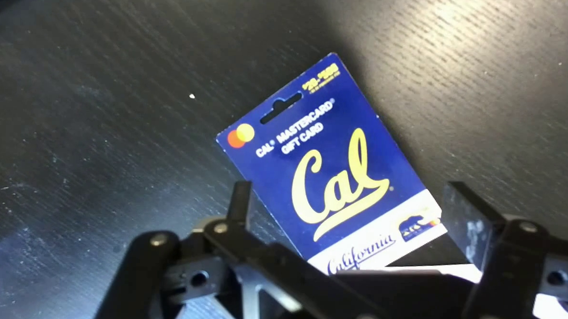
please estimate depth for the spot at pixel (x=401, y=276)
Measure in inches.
About 3.8 inches.
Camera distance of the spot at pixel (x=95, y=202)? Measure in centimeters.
Roughly 25.0 centimeters.
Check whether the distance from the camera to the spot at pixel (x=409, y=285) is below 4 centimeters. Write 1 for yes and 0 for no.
0
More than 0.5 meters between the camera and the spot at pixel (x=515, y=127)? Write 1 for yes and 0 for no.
0
